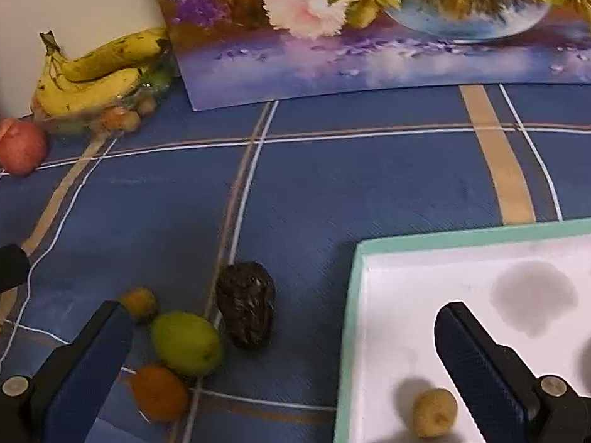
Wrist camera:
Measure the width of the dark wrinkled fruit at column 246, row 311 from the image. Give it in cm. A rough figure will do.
4 centimeters
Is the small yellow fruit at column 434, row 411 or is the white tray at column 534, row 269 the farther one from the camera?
The white tray
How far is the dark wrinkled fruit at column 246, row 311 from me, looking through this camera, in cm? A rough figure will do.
22 centimeters
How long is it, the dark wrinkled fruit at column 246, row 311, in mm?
54 millimeters
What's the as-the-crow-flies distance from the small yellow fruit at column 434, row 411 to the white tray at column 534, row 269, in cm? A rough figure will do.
11 centimeters
